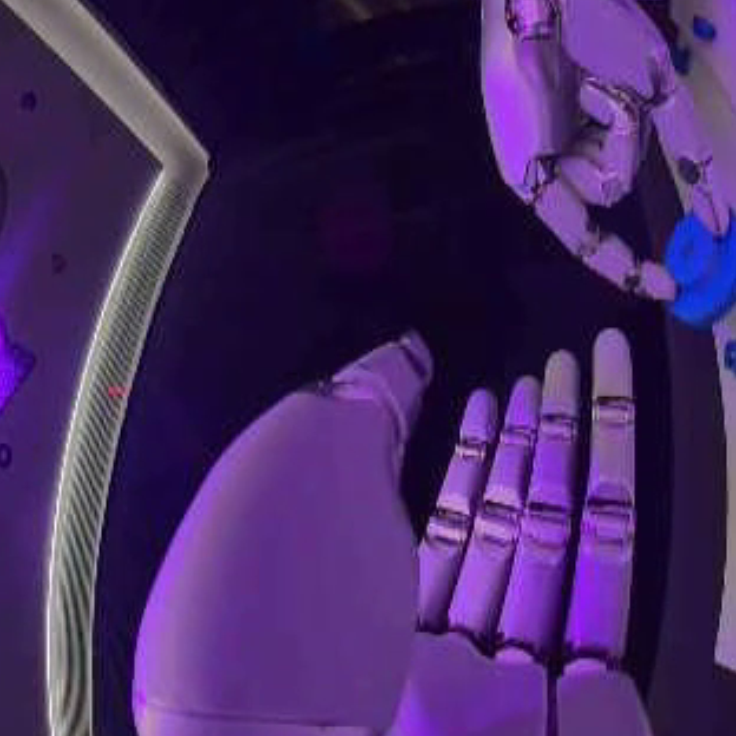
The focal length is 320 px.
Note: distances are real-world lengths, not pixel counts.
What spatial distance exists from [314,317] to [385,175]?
0.437 meters

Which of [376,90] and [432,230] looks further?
[376,90]

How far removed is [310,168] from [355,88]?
1.529 feet

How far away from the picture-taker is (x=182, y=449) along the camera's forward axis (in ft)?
2.737

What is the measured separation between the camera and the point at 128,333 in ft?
3.618

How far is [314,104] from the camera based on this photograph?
1.353m

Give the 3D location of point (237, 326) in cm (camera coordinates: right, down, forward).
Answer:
(-39.5, -11.0, 93.3)

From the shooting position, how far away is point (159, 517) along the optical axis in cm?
77.8

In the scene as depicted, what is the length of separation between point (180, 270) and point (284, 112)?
825 millimetres

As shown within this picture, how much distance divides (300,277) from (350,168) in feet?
1.241

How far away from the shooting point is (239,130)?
62.19 inches

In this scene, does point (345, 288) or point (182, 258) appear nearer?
point (345, 288)

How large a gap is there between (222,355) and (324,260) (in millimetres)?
370

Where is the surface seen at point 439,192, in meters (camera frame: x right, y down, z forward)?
(0.192, -0.393, 0.837)

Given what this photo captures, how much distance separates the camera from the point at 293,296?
2.901ft

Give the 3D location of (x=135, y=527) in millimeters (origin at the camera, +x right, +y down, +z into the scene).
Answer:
(-752, 371, 807)

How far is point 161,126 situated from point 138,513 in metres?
1.474

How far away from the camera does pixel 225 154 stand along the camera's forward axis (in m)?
1.565

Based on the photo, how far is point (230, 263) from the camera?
1.088m

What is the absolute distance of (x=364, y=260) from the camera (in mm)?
835

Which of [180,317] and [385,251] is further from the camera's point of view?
[180,317]
